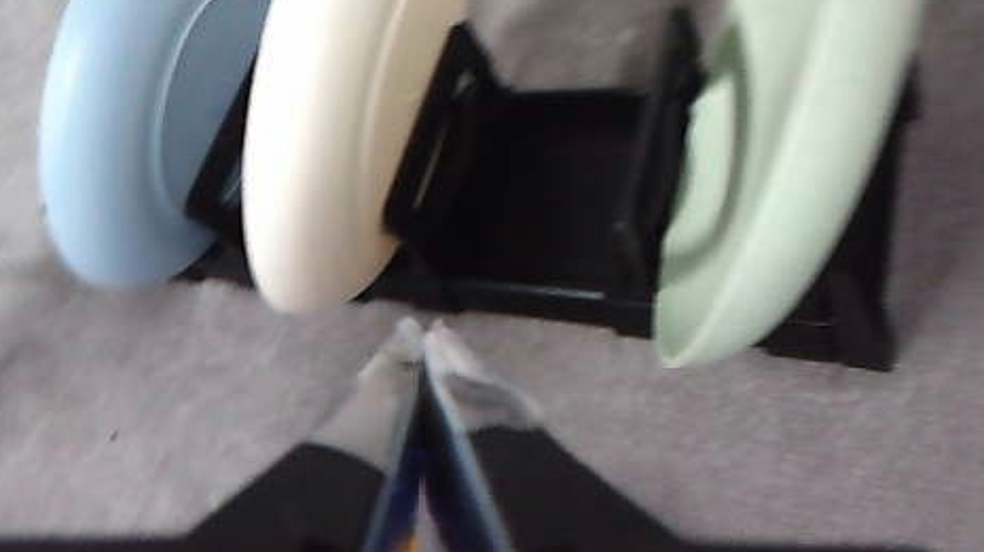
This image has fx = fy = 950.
Which way is the blue plate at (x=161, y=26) from the fingertips, left or right, and how far (cm)? No need to be exact. left: 11 centimeters
